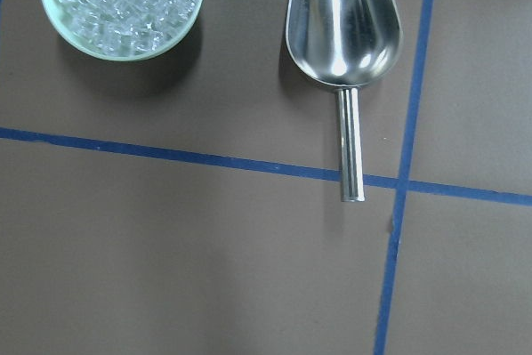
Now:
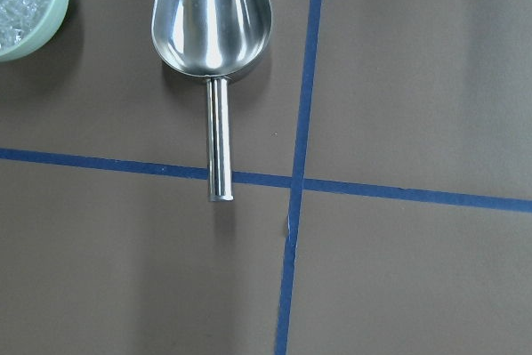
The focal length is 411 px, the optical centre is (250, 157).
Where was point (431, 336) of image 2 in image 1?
[514, 322]
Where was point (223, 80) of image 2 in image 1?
[354, 89]
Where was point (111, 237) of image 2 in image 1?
[227, 230]
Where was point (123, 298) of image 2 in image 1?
[237, 287]
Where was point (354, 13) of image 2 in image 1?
[460, 29]
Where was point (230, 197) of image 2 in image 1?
[363, 198]
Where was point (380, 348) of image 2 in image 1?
[470, 332]
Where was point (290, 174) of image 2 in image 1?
[396, 176]
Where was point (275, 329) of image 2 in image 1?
[377, 316]
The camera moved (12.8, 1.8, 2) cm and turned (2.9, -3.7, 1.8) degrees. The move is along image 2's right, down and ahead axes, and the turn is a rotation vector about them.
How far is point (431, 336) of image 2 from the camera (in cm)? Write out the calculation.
Match in image 1: (514, 322)
Lens distortion: small
Corrected for the turn = (514, 322) rotated by (-2.9, 3.7, -1.8) degrees = (566, 346)
Disparity in x = 566 − 431 = 135 px
Pixels from centre = 566 − 250 = 316 px
Depth = (focal length × move right − pixels from centre × move ahead) ÷ disparity = (411 × 12.8 − 316 × 2) ÷ 135 = (5260.8 − 632) ÷ 135 = 4628.8 ÷ 135 = 34.3 cm
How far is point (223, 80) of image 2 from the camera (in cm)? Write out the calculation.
Match in image 1: (354, 89)
Lens distortion: small
Corrected for the turn = (354, 89) rotated by (-2.9, 3.7, -1.8) degrees = (380, 105)
Disparity in x = 380 − 223 = 157 px
Pixels from centre = 380 − 250 = 130 px
Depth = (focal length × move right − pixels from centre × move ahead) ÷ disparity = (411 × 12.8 − 130 × 2) ÷ 157 = (5260.8 − 260) ÷ 157 = 5000.8 ÷ 157 = 31.9 cm
